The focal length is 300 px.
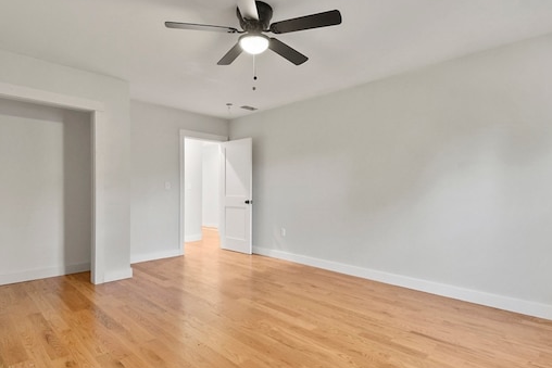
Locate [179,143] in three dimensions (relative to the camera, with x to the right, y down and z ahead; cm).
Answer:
(-170, -70, 525)

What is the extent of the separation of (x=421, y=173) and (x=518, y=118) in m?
1.02

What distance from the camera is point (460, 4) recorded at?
2.38m

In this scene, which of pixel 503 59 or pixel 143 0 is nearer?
pixel 143 0

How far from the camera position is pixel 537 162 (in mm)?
2876

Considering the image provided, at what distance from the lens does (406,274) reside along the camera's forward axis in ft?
12.0

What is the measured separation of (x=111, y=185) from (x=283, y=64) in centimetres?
261

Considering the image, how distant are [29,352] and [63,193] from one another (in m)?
2.50

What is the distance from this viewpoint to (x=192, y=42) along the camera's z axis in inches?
115

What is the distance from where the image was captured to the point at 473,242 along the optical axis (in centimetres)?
318

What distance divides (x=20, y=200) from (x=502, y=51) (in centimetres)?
570

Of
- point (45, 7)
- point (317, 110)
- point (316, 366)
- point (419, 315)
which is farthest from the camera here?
point (317, 110)

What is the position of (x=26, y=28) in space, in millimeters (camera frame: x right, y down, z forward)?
(-2240, -1391, 2678)

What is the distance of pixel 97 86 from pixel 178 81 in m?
0.99

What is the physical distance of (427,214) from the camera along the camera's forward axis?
352 centimetres

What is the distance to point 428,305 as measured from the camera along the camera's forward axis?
3.08 metres

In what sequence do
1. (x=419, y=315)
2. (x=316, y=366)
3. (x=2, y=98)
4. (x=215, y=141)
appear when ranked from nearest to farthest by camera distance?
(x=316, y=366), (x=419, y=315), (x=2, y=98), (x=215, y=141)

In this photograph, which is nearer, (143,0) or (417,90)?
(143,0)

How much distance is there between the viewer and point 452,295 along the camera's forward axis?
329 centimetres

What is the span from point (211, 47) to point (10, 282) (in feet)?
12.1

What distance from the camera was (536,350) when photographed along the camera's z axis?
7.34ft

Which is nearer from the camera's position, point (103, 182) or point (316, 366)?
point (316, 366)

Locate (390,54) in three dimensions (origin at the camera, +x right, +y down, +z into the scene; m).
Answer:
(1.20, -1.36, 3.22)
